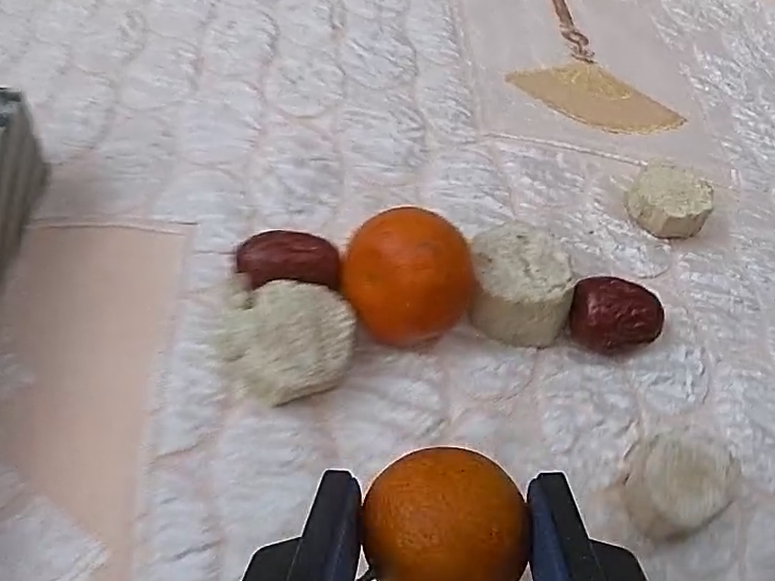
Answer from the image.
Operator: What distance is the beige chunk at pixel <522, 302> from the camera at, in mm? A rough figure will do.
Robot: 168
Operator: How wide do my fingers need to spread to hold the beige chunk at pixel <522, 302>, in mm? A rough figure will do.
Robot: 25
